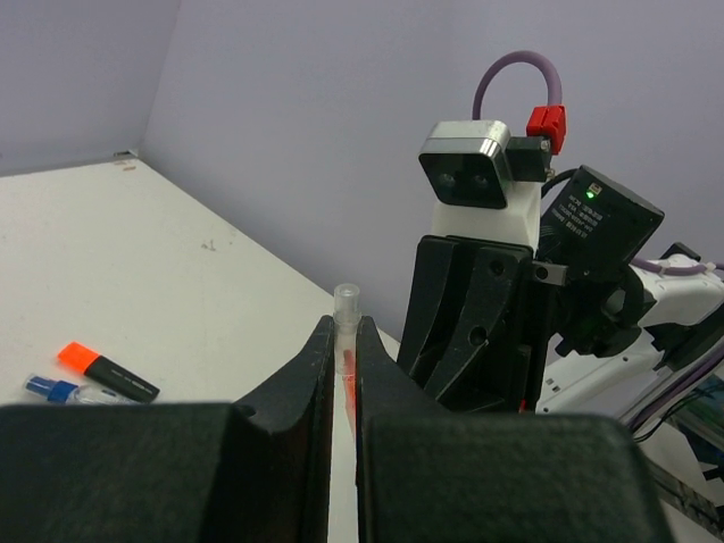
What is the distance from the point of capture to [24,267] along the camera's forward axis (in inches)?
20.97

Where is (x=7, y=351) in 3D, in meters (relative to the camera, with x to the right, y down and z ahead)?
(-0.356, 0.081, 0.445)

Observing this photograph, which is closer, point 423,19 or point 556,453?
point 556,453

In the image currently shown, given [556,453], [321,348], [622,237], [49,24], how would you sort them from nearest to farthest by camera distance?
1. [556,453]
2. [321,348]
3. [622,237]
4. [49,24]

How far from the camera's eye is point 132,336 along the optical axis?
20.88 inches

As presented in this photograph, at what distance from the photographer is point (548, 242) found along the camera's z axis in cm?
27.2

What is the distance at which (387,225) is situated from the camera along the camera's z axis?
78.3cm

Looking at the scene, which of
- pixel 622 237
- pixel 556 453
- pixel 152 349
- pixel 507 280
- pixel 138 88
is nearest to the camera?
pixel 556 453

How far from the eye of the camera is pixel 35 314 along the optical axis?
1.614 feet

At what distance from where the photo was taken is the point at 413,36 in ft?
2.208

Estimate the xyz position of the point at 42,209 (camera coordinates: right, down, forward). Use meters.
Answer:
(-0.450, -0.087, 0.624)

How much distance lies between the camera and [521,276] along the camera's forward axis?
0.683ft

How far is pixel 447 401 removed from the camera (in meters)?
0.081

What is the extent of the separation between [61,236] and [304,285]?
36.7 centimetres

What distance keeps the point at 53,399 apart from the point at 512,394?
0.415 meters

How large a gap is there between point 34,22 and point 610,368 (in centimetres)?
84.0

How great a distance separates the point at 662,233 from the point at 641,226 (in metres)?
0.480

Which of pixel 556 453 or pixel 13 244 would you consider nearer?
pixel 556 453

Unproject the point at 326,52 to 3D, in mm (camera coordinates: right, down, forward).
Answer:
(-58, -358, 725)

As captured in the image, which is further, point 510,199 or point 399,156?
point 399,156

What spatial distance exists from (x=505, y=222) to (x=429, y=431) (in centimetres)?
20.4

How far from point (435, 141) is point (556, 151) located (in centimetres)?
5.9

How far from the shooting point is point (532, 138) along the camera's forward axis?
206 mm
